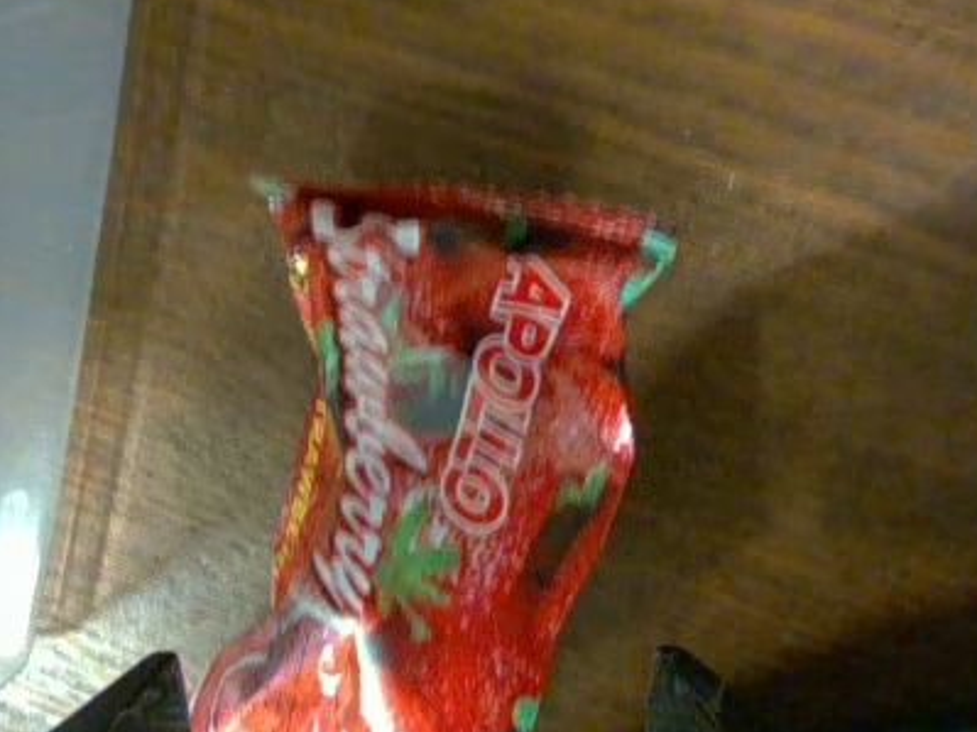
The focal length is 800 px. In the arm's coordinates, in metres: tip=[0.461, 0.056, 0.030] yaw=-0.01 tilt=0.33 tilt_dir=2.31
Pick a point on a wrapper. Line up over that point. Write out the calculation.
Wrapper: at (446, 507)
Where the gripper would land: (416, 693)
Gap right in the image ≈ 0.003 m
Gap up in the image ≈ 0.023 m
Image right, in the arm's axes = (cos(yaw), sin(yaw)) = (cos(-0.01), sin(-0.01)) = (1.000, -0.010)
Image up, in the arm's axes = (-sin(yaw), cos(yaw)) = (0.010, 1.000)
Move = gap right × image right + gap up × image up = 0.003 × (1.000, -0.010) + 0.023 × (0.010, 1.000) = (0.003, 0.023) m
Target = tip + move = (0.461, 0.056) + (0.003, 0.023) = (0.464, 0.079) m
Length of the move = √(0.003² + 0.023²) = 0.023 m
Lined up before moving (within 0.02 m)? 0.023 ≥ 0.02, so no
